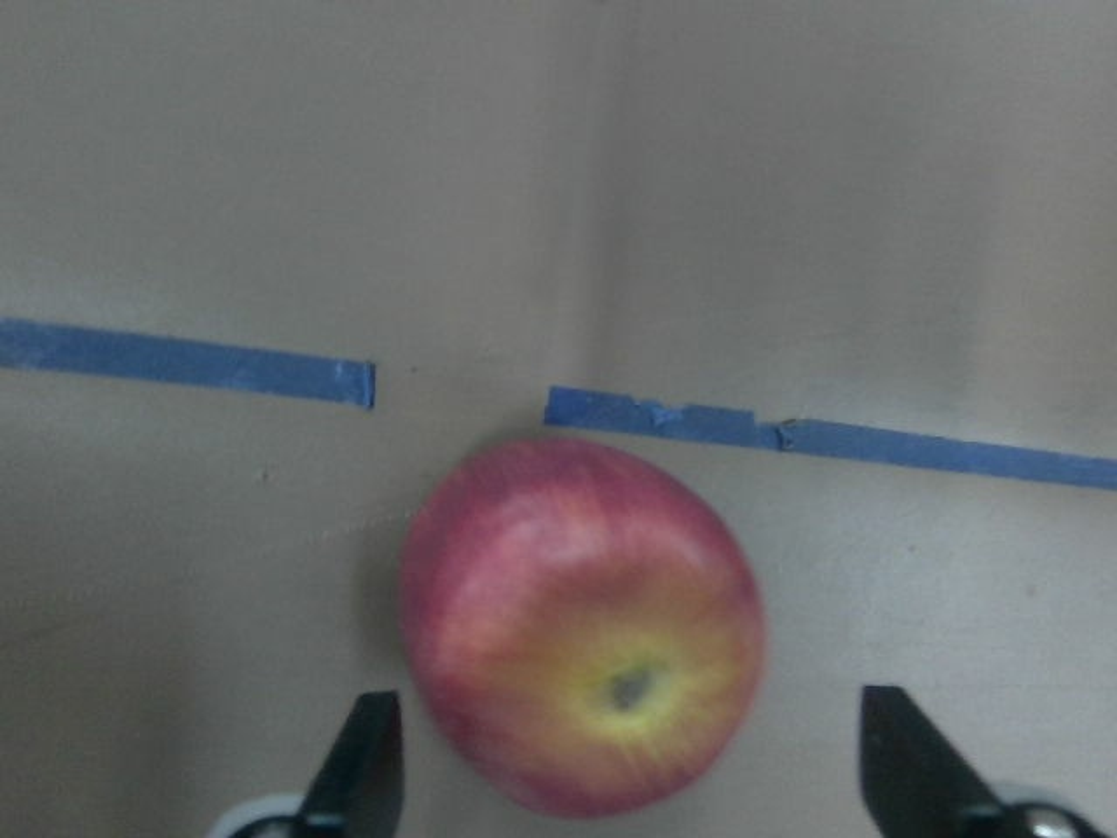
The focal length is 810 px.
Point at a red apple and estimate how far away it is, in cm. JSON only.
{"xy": [583, 620], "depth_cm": 16.9}
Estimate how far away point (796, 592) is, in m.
0.23
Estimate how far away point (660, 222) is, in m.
0.21
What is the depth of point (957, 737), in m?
0.26
